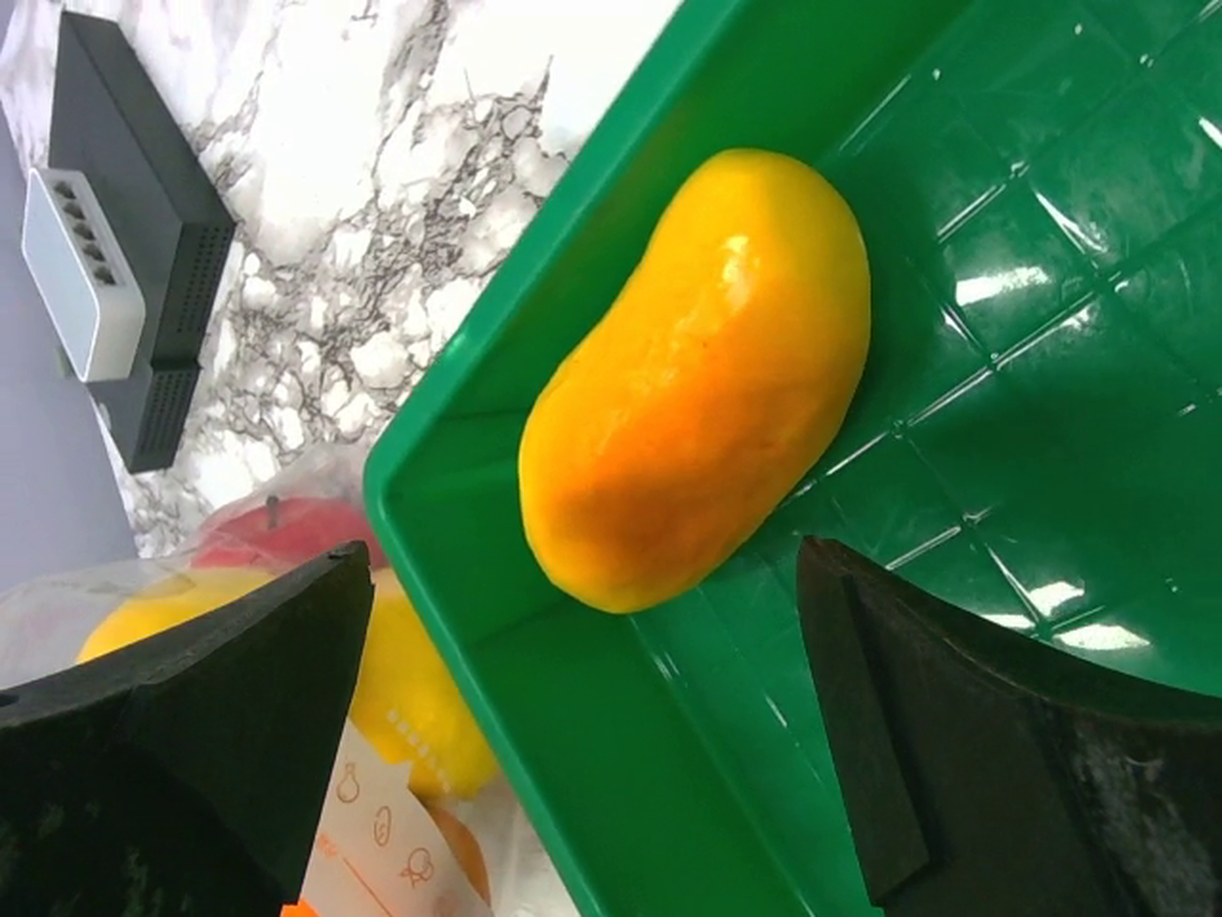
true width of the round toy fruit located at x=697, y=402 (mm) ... 56
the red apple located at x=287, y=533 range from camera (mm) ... 297
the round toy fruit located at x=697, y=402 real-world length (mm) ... 107
